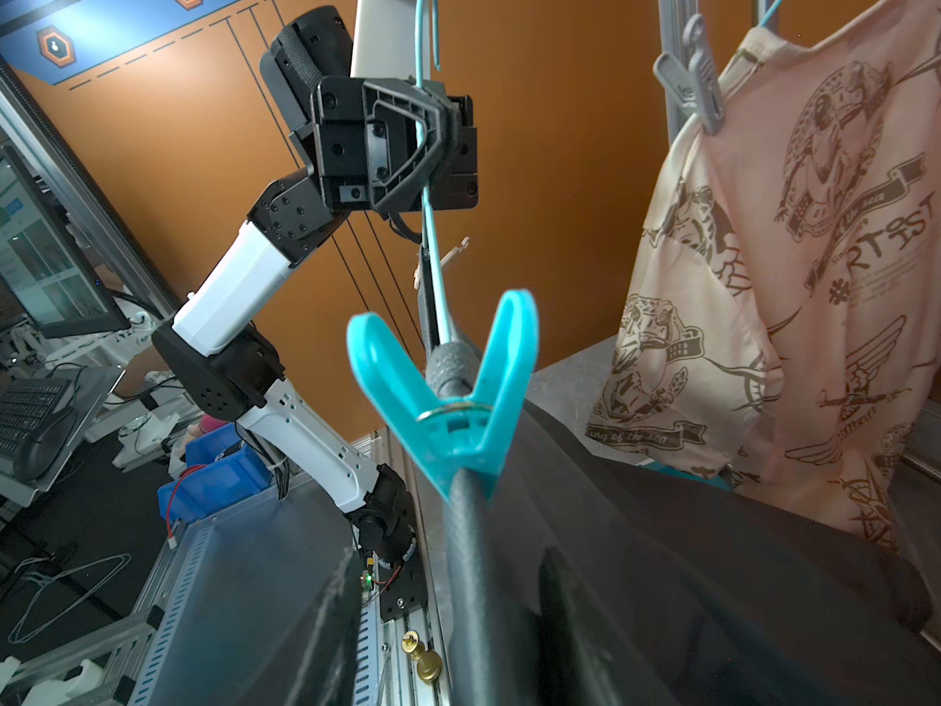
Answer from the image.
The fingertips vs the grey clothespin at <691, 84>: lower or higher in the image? In the image, the fingertips appear lower than the grey clothespin at <691, 84>.
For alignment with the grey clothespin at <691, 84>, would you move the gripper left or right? Confirmed: right.
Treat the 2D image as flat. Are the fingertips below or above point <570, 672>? In the 2D image, the fingertips are above point <570, 672>.
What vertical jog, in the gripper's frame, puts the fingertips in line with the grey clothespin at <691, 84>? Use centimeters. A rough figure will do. You'd move 11 cm up.
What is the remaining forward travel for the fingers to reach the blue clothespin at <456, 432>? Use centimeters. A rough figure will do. Approx. 1 cm.
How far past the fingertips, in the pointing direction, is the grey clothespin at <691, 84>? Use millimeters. Estimated 215 mm.
